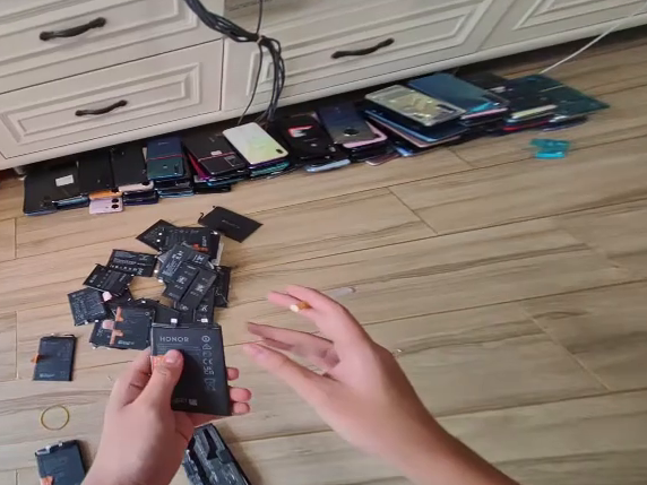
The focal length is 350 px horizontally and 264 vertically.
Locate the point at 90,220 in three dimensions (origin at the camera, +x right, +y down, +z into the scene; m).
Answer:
(-0.427, -0.060, 0.633)

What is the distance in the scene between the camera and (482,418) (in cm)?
64.7

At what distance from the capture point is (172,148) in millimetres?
721

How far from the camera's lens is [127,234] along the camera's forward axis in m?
0.635

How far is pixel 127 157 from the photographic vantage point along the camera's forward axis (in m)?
0.696

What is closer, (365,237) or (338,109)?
(365,237)

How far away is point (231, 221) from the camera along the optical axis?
2.323 feet

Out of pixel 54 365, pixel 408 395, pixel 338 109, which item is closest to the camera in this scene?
pixel 408 395

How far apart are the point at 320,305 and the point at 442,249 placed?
477mm

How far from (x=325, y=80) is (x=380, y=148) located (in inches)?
8.18

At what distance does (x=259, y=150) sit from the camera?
2.503 ft

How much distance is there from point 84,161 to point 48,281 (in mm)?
382

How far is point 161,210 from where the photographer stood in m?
0.686

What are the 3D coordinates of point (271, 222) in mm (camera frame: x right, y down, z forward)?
(-82, -49, 734)

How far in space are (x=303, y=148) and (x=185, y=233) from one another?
13.49 inches

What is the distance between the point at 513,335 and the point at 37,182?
87.6cm

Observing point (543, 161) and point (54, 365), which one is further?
point (543, 161)

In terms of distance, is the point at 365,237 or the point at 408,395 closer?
the point at 408,395

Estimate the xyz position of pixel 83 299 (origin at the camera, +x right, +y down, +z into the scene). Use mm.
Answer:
(-371, 140, 529)

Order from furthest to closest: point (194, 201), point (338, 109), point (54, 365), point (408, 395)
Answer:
1. point (338, 109)
2. point (194, 201)
3. point (54, 365)
4. point (408, 395)

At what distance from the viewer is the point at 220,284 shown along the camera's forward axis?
0.609 metres

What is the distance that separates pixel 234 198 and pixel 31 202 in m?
0.438

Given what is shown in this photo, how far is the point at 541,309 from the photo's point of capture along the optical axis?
30.02 inches
